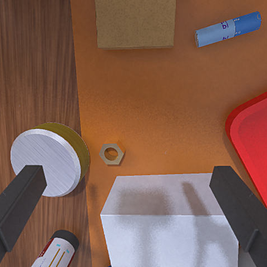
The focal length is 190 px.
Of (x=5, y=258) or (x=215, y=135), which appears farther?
(x=5, y=258)

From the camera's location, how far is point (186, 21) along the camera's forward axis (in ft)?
0.580

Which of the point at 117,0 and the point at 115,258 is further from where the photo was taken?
the point at 115,258

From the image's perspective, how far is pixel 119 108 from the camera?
0.212 meters

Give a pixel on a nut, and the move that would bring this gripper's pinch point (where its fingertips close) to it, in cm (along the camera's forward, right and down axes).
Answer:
(109, 156), offset (11.6, -2.6, 0.3)

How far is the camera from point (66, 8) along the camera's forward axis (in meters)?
0.189

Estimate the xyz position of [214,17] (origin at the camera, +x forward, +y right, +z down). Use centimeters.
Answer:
(17.3, 7.3, -10.4)

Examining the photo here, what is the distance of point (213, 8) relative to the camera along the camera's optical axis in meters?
0.171

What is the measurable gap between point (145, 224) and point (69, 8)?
219mm

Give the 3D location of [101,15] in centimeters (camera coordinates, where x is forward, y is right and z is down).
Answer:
(16.7, -2.8, -10.3)

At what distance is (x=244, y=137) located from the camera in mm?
199

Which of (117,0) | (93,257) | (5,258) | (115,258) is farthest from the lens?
(5,258)

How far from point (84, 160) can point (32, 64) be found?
12.2cm

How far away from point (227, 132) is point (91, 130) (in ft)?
0.487

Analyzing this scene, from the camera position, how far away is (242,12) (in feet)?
0.555

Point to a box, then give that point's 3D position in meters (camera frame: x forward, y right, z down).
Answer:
[167, 223], at (0.167, 0.029, 0.078)

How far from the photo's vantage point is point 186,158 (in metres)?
0.219

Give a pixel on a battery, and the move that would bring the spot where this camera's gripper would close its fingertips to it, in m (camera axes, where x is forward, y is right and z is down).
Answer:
[228,29], offset (0.052, 0.083, -0.112)

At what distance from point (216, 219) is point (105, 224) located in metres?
0.096

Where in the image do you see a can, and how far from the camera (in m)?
[54, 155], 0.203 m

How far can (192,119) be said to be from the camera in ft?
0.671
